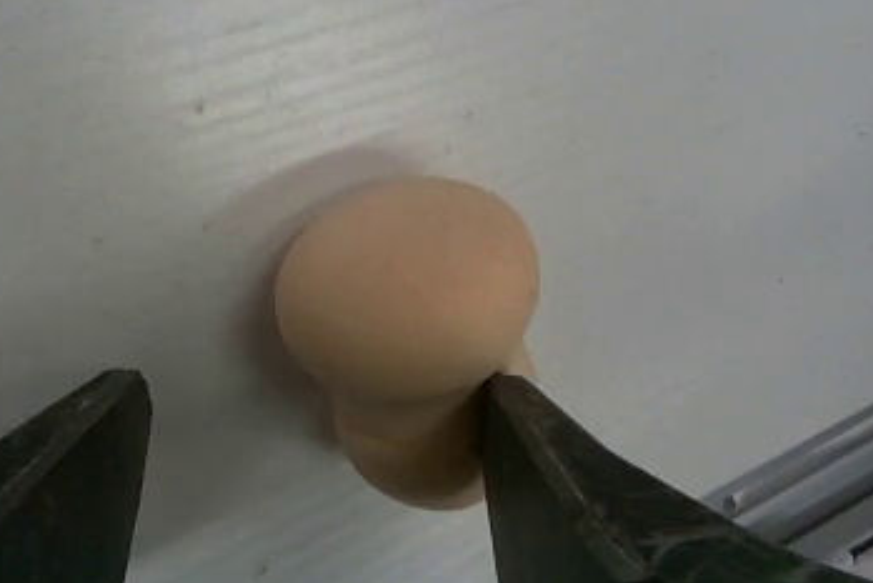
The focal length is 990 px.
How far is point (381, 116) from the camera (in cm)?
15.5
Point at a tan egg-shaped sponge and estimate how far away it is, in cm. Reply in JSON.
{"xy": [408, 314], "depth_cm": 13.3}
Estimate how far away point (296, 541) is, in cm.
17.5
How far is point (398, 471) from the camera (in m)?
0.15
